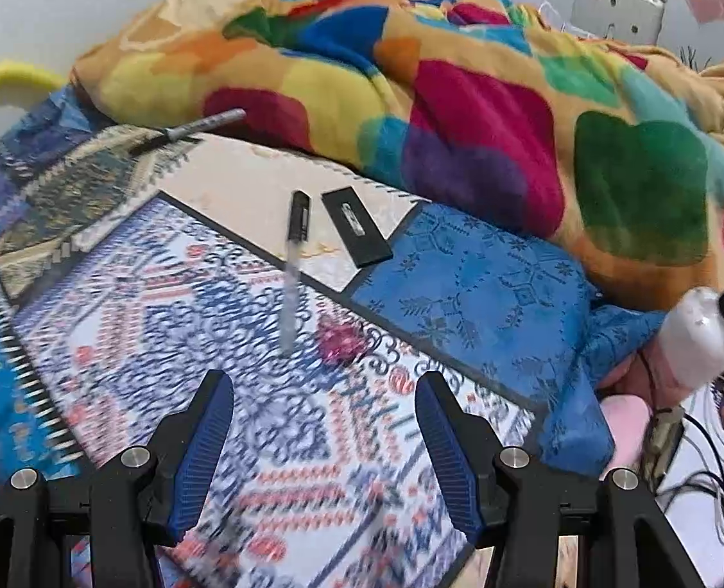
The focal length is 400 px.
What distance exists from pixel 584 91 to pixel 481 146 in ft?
0.427

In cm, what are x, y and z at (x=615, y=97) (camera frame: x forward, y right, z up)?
(28.5, 24.6, 18.1)

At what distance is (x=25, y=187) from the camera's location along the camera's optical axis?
32.2cm

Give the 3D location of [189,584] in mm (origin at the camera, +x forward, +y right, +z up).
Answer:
(136, -76, -138)

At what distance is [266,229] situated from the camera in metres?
0.268

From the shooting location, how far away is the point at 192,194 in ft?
0.968

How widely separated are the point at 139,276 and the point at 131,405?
97 millimetres

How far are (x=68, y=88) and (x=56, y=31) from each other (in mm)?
666

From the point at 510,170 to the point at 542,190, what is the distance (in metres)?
0.030

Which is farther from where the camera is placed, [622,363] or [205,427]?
[622,363]

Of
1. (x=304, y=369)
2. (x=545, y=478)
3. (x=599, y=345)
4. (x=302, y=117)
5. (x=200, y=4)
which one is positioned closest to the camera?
(x=545, y=478)

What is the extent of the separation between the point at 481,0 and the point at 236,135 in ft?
2.025

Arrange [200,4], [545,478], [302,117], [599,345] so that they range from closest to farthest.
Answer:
[545,478] < [599,345] < [302,117] < [200,4]

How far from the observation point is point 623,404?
0.261 m

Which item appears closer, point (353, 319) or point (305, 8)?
point (353, 319)

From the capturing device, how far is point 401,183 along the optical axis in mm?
342

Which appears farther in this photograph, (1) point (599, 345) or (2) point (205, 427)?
(1) point (599, 345)

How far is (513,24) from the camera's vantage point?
1.992 feet

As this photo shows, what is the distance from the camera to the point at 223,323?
0.732 feet

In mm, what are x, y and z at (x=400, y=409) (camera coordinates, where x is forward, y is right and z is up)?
(193, 20, -58)

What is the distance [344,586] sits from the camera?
141mm

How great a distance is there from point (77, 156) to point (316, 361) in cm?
39.7

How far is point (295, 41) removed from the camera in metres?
0.431
